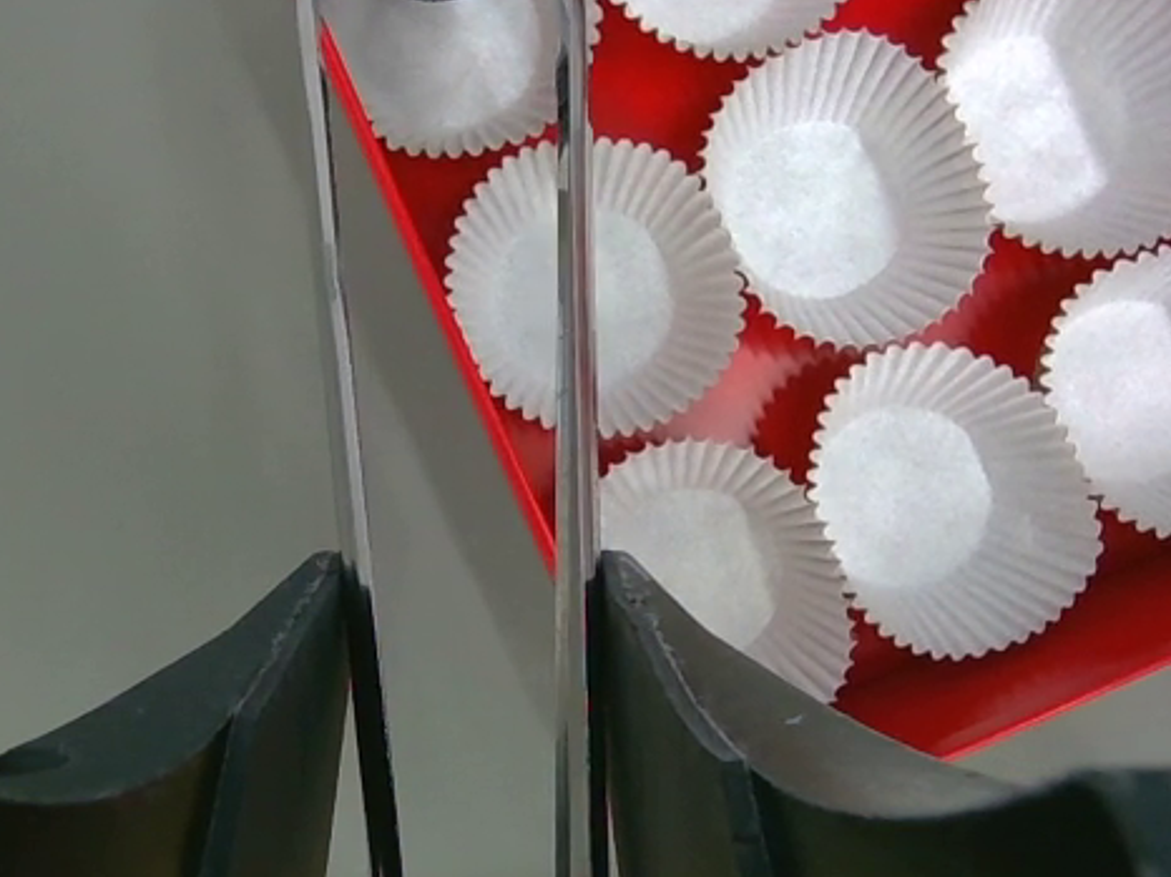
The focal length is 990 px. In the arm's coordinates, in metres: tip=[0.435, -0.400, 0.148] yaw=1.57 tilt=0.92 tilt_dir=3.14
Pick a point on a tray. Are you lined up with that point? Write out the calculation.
Tray: at (1159, 601)
Where the gripper would land if lowered vertically: (475, 542)
Gap right in the image ≈ 0.163 m
Gap up in the image ≈ -0.014 m
Image right, in the arm's axes = (cos(yaw), sin(yaw)) = (cos(1.57), sin(1.57)) = (0.001, 1.000)
Image up, in the arm's axes = (-sin(yaw), cos(yaw)) = (-1.000, 0.001)
Move = gap right × image right + gap up × image up = 0.163 × (0.001, 1.000) + (-0.014) × (-1.000, 0.001) = (0.014, 0.163) m
Target = tip + move = (0.435, -0.400) + (0.014, 0.163) = (0.449, -0.237) m
Distance to move = √(0.014² + 0.163²) = 0.164 m
Lined up (within 0.02 m)? 0.164 ≥ 0.02, so no
